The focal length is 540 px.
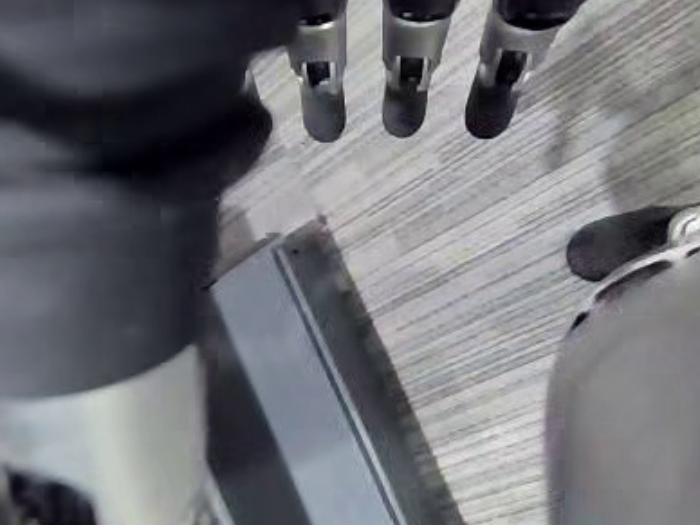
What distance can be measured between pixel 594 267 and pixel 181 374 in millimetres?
555

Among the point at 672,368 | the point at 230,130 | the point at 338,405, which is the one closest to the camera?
the point at 230,130

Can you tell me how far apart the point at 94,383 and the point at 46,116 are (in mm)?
36

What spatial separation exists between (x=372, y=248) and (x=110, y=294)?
602 millimetres

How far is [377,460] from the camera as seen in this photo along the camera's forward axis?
0.534 metres

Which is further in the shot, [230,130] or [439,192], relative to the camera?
[439,192]

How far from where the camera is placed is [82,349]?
66 mm

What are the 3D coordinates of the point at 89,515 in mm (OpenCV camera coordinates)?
(-38, 36, 78)

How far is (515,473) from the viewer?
0.622m

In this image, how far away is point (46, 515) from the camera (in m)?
0.079

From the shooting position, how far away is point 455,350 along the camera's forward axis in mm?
636

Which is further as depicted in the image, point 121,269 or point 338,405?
point 338,405

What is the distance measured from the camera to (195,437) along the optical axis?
83 mm

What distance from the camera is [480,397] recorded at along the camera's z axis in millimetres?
630

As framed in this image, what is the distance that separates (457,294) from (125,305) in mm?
584

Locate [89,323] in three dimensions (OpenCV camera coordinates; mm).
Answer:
(-31, 7, 64)

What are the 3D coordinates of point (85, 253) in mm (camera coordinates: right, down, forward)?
(-29, -1, 59)

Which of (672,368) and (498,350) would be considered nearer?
(672,368)

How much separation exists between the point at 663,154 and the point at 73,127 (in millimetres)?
588

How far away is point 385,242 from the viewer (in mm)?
655

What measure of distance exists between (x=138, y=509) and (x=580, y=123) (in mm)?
574

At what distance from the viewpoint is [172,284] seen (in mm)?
67

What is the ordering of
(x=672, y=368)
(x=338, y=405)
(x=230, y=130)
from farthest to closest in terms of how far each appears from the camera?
(x=338, y=405)
(x=672, y=368)
(x=230, y=130)
